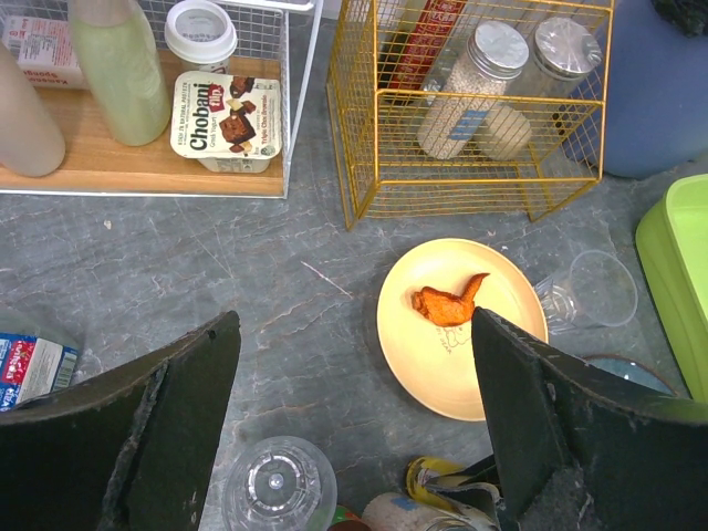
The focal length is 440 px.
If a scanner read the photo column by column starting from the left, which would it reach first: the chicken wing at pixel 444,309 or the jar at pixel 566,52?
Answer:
The chicken wing.
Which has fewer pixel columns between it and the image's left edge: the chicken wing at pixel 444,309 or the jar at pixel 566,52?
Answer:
The chicken wing.
